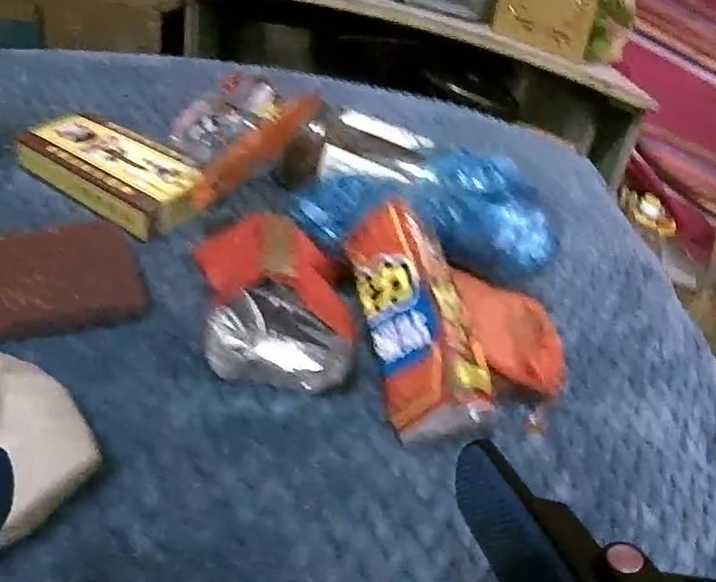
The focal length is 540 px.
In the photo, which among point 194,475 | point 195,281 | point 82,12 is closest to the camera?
point 194,475

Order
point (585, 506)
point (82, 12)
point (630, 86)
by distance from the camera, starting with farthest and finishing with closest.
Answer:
point (630, 86)
point (82, 12)
point (585, 506)

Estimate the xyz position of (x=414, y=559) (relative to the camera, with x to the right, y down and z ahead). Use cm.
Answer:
(2.3, 8.8, 16.5)

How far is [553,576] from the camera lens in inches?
2.97

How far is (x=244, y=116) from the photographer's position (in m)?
0.27

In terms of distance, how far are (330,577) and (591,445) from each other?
13.5cm

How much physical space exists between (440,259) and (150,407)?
0.13m

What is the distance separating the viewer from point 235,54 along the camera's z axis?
2.879 feet

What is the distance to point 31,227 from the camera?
24.8 centimetres

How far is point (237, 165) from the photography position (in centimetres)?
26.3

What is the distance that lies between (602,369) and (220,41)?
2.738 feet

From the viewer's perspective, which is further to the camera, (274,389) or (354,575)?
(274,389)

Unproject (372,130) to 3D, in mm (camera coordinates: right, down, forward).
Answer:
(10, -90, 301)

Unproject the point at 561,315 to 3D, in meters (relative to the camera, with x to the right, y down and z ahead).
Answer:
(0.116, 0.014, 0.291)

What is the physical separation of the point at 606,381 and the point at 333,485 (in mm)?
159

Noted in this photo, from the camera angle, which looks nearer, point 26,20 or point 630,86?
point 26,20

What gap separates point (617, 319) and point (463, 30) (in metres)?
0.58

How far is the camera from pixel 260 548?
15.5 cm

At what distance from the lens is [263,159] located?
26.8cm

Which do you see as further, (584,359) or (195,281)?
(584,359)

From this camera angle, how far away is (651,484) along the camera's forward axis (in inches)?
8.31

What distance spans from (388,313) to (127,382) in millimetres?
105

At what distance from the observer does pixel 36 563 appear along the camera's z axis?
0.418 feet
